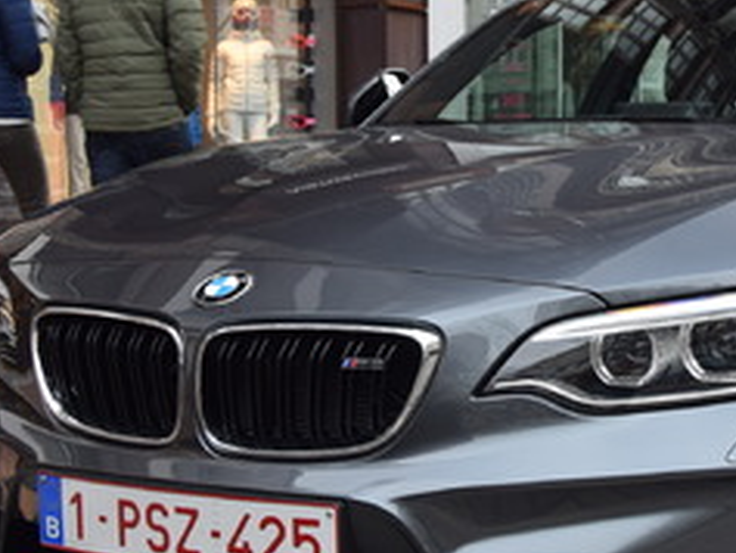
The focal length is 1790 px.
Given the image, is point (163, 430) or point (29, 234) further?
point (29, 234)

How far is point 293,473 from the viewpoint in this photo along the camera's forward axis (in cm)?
278

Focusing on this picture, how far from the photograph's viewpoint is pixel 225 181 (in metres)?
3.68

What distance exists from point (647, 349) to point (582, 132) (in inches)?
49.0

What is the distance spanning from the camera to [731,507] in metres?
2.64

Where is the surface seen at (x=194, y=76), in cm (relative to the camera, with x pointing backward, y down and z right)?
(-715, -79, -67)

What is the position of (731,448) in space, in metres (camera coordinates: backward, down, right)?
(-2.63, 0.26, 0.54)

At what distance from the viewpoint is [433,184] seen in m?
3.38

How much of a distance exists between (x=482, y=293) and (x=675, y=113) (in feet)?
4.44

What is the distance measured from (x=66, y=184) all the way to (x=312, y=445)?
10195 mm

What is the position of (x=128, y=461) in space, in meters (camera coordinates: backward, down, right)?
(-2.95, 0.30, -0.38)

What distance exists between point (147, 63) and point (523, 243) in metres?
4.30

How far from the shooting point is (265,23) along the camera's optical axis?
14050 millimetres

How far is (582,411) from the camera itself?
2696 mm

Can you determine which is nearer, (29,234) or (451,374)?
(451,374)

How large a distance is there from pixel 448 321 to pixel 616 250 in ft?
1.01

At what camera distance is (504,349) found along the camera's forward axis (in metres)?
2.74

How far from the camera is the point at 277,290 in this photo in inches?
115

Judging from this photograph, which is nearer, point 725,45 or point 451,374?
point 451,374

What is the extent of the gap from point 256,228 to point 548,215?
0.52 metres

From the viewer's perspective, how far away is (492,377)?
8.96ft
